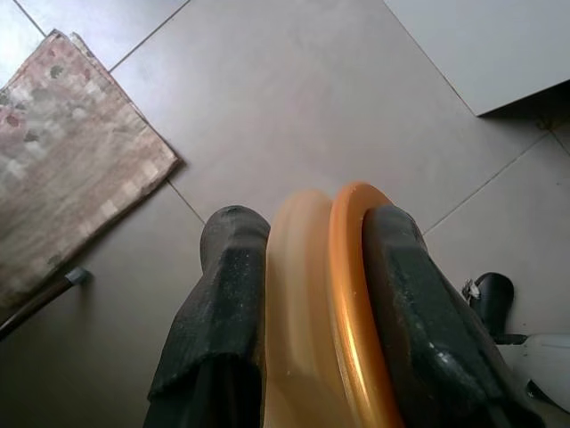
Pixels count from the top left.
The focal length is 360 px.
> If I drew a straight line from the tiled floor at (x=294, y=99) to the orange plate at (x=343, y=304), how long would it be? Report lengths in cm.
61.0 cm
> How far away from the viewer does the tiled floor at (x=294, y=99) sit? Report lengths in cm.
63.8 cm
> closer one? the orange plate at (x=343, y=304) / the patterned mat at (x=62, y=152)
the orange plate
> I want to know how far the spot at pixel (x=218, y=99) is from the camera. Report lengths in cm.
63.8 cm
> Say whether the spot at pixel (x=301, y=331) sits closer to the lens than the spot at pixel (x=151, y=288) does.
yes
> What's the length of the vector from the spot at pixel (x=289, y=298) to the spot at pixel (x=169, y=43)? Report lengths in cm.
67.4 cm
